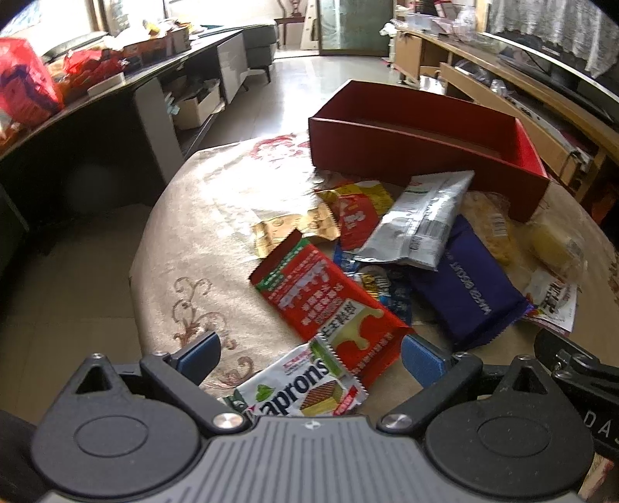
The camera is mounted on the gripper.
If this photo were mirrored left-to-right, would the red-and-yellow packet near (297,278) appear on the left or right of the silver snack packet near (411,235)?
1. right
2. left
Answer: 1
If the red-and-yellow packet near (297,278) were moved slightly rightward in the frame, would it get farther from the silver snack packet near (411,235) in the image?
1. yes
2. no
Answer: 2
